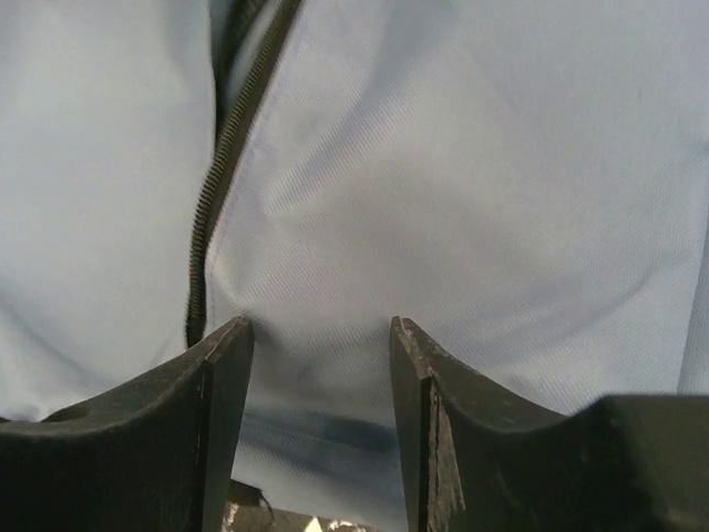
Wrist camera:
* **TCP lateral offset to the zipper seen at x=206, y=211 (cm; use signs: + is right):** -3.4
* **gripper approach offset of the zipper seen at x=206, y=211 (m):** 0.027
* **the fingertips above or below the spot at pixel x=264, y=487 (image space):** above
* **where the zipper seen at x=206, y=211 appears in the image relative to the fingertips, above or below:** above
